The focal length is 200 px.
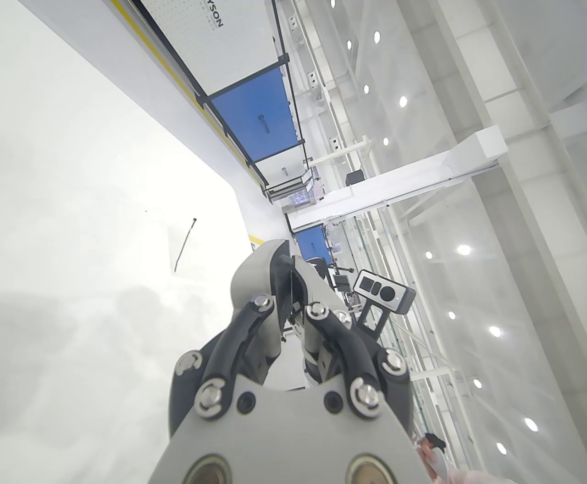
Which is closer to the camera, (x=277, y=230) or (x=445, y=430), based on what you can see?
(x=277, y=230)

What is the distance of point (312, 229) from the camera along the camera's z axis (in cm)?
351.3

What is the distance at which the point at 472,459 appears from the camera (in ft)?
11.996

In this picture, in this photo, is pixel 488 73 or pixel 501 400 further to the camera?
pixel 501 400

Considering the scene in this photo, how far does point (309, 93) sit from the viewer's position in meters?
3.880

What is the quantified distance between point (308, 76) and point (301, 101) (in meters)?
0.407

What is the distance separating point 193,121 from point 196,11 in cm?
58.0

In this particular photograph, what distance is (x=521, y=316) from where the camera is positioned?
2.610 m

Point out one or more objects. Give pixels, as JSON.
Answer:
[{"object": "zip tie strap", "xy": [186, 244]}]

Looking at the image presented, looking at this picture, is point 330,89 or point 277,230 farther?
point 330,89

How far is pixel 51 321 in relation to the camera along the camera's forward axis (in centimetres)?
17.7

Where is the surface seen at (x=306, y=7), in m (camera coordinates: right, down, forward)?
(0.338, -4.616, 3.951)

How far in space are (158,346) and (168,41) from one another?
1.928m

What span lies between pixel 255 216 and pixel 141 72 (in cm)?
130.6

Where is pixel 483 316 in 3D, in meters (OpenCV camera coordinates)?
(2.917, 1.045, 3.072)

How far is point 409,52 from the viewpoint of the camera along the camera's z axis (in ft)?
10.080

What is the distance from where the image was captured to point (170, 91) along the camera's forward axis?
1.364 meters

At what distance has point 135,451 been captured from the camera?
8.04 inches
